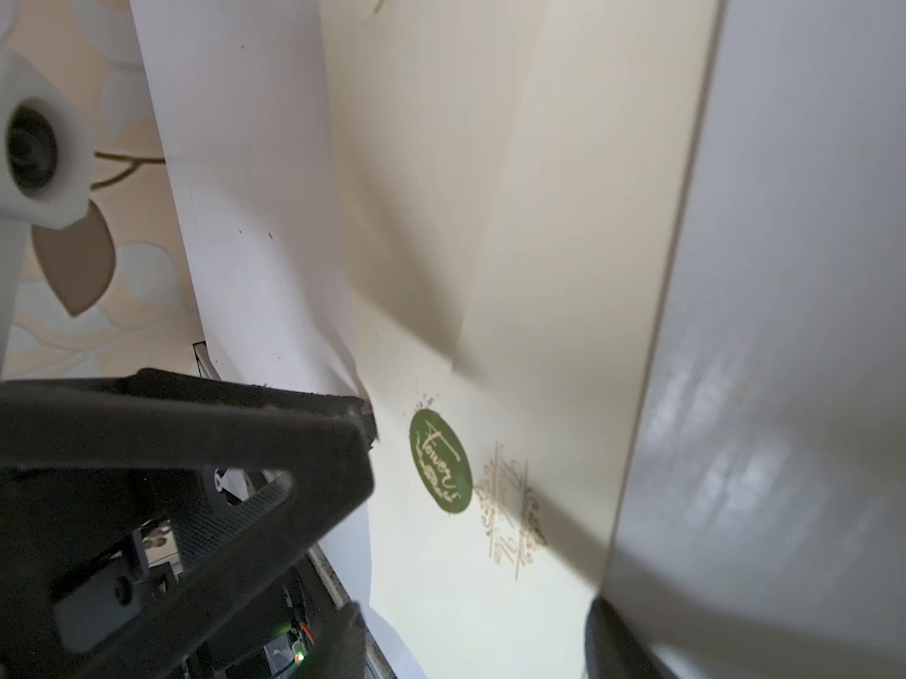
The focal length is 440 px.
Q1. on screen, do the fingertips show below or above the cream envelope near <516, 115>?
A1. below

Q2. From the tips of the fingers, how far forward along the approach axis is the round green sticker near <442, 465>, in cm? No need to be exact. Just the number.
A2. 4

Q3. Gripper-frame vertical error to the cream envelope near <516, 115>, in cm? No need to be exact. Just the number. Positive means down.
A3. -9

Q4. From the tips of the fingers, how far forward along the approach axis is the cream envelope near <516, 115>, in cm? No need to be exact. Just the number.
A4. 2

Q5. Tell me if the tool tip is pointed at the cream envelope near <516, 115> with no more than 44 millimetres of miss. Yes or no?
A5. no

